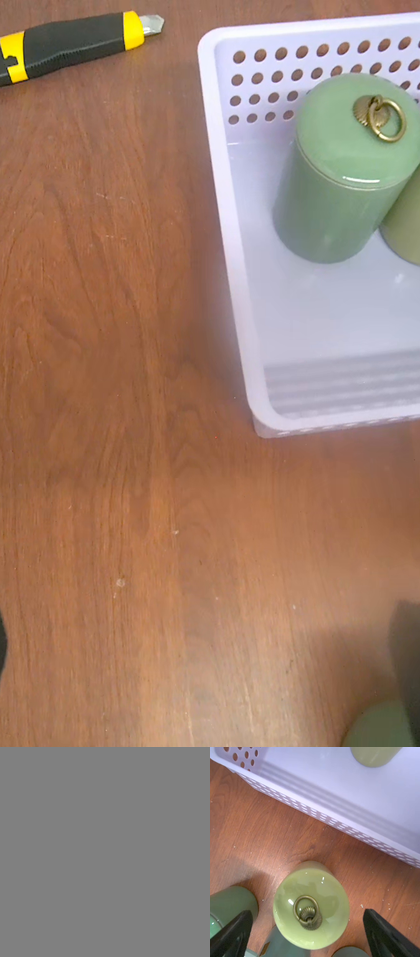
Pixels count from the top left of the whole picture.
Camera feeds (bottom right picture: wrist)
The displacement from the fingertips to the basket at (x=310, y=806) in the end-effector frame is 0 mm right, 71 mm up and 66 mm forward.
Moving straight along its axis, the tool tip reaches the level of the tea canister at (x=310, y=905) after 16 mm.
